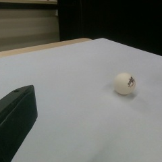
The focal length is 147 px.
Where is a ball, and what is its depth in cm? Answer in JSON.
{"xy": [124, 83], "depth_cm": 24.9}
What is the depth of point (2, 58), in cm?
35.6
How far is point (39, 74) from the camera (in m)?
0.308
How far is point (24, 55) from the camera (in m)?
0.385
